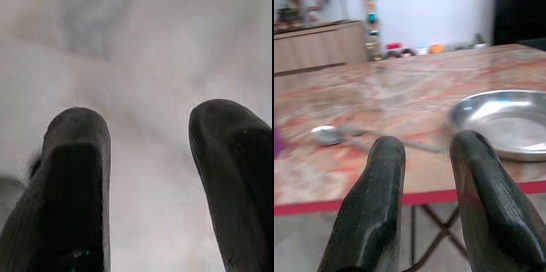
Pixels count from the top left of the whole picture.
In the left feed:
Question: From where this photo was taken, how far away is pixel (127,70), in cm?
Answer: 63.2 centimeters.

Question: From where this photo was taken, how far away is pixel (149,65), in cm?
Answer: 63.5 centimeters.

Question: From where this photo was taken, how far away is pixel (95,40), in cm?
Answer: 62.9 centimeters.

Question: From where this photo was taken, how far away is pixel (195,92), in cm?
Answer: 64.0 centimeters.

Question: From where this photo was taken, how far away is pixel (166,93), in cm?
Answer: 63.7 centimeters.

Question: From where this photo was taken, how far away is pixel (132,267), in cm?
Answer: 63.6 centimeters.

